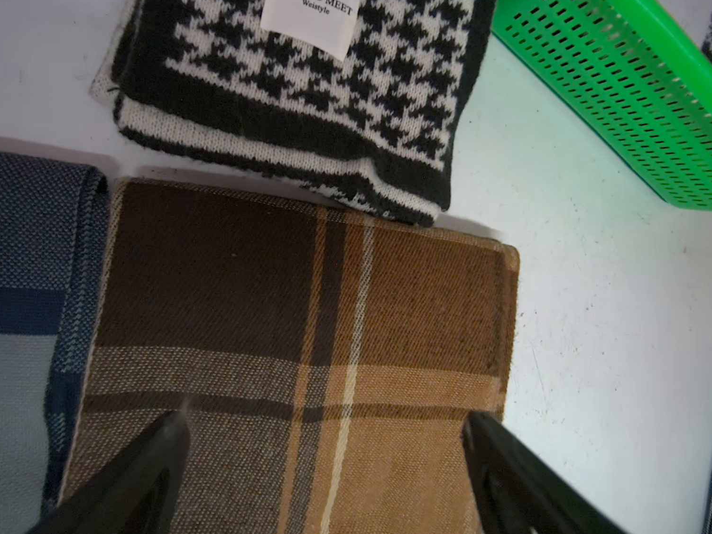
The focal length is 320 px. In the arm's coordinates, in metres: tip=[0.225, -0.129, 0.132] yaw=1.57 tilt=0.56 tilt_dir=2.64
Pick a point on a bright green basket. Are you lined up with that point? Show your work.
Bright green basket: at (586, 25)
Going straight down, the gripper lands at: (276, 348)
Offset right in the image: about 0.195 m
Offset up in the image: about 0.188 m
Image right, in the arm's axes = (cos(yaw), sin(yaw)) = (cos(1.57), sin(1.57)) = (0.001, 1.000)
Image up, in the arm's axes = (-sin(yaw), cos(yaw)) = (-1.000, 0.001)
Move = offset right * image right + offset up * image up = 0.195 * (0.001, 1.000) + 0.188 * (-1.000, 0.001) = (-0.188, 0.195) m
Goal = tip + move = (0.225, -0.129) + (-0.188, 0.195) = (0.037, 0.066) m
Distance to move = sqrt((-0.188)^2 + 0.195^2) = 0.271 m
Lined up (within 0.02 m)? 0.271 >= 0.02, so no
